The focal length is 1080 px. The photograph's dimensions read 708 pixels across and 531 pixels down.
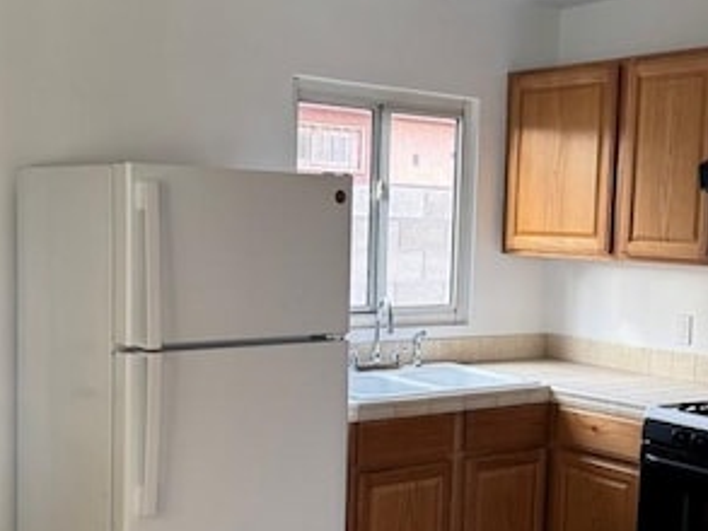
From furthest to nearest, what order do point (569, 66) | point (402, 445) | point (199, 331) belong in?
point (569, 66) → point (402, 445) → point (199, 331)

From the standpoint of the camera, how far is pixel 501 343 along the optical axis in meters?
4.45

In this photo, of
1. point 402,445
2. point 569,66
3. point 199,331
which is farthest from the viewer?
point 569,66

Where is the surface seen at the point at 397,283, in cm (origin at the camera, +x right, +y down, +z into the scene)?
(17, 7, 422)

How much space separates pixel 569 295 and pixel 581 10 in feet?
3.85

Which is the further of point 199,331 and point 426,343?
point 426,343

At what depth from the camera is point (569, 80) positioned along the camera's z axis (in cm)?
409

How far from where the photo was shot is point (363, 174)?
13.5 ft

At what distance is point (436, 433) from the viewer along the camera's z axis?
351 centimetres

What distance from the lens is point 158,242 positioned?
269cm

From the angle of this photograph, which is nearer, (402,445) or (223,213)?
(223,213)

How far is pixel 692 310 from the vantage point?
4005 millimetres

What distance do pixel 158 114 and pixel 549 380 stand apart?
5.51ft

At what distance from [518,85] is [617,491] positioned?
1676mm

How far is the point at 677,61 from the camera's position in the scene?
367cm

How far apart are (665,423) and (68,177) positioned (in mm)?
1905

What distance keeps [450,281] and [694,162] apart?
114 cm

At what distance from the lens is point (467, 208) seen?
435 centimetres

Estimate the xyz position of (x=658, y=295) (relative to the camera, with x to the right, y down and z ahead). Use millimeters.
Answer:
(1181, 118, 4136)

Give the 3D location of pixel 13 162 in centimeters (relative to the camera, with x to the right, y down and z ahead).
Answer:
(-100, -30, 325)

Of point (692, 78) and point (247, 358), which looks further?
point (692, 78)

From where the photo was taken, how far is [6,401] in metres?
3.27

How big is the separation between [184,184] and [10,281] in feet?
2.75
